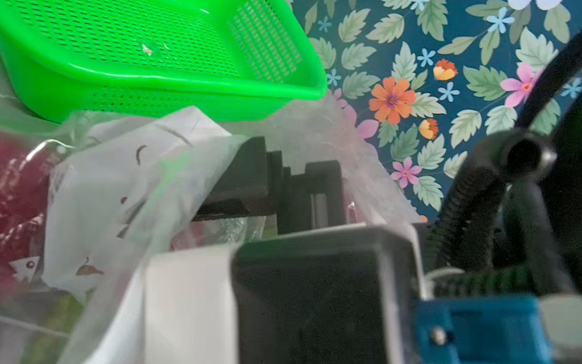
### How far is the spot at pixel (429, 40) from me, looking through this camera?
26.9 in.

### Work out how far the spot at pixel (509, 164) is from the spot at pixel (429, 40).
26.0 in.

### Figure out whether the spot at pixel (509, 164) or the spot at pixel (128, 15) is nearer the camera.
The spot at pixel (509, 164).

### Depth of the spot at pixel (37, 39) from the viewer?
7.6 in.

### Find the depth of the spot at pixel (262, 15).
20.3 in.

